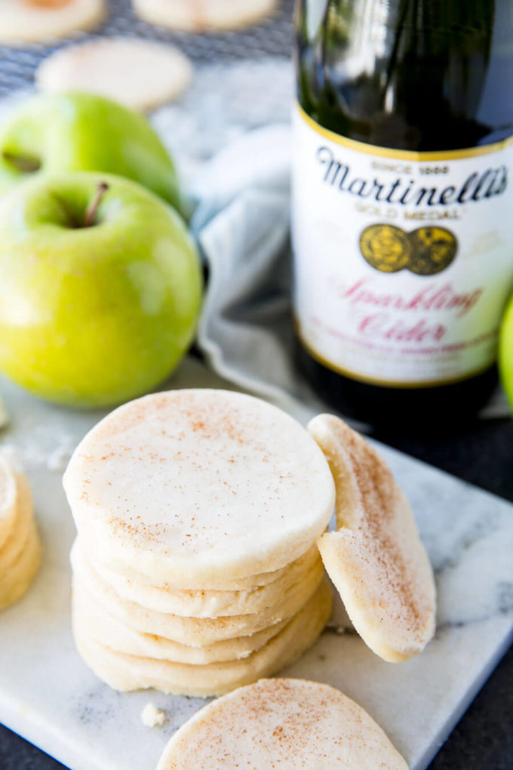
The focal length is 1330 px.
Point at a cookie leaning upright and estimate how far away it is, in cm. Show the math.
Pixel: (375, 548)
Opposite edges: (333, 417), (407, 659)
Size in pixels = sqrt((407 - 333)^2 + (659 - 417)^2) = 253 px
Physical size: about 7.3 cm
Depth = focal length * physical size / size in pixels = 1330 * 7.3 / 253 = 38.4 cm
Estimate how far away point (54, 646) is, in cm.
39.3
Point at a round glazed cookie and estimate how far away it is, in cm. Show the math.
Pixel: (198, 488)
Opposite edges: (64, 486), (333, 488)
Size in pixels = sqrt((333 - 64)^2 + (488 - 486)^2) = 269 px
Physical size: about 7.4 cm
Depth = focal length * physical size / size in pixels = 1330 * 7.4 / 269 = 36.6 cm
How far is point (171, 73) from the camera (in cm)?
64.5
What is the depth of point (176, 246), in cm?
45.4
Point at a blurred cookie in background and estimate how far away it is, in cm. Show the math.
Pixel: (118, 72)
Opposite edges: (38, 69), (191, 73)
Size in pixels = sqrt((191 - 38)^2 + (73 - 69)^2) = 153 px
Physical size: about 7.4 cm
Depth = focal length * physical size / size in pixels = 1330 * 7.4 / 153 = 64.3 cm
